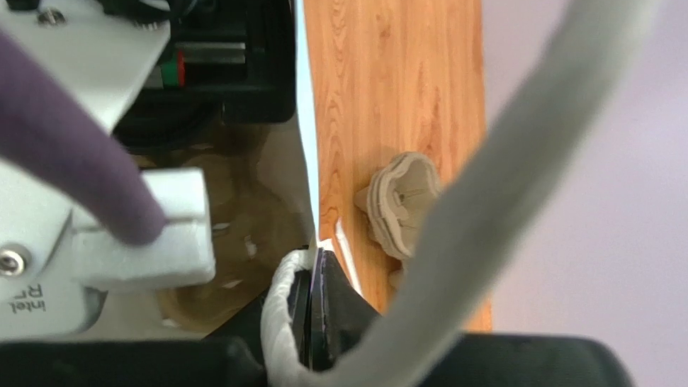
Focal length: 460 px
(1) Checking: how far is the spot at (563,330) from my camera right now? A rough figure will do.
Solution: Roughly 642 millimetres from the viewpoint.
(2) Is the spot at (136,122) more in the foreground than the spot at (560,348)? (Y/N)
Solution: N
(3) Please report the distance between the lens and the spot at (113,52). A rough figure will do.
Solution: The depth is 96 millimetres.
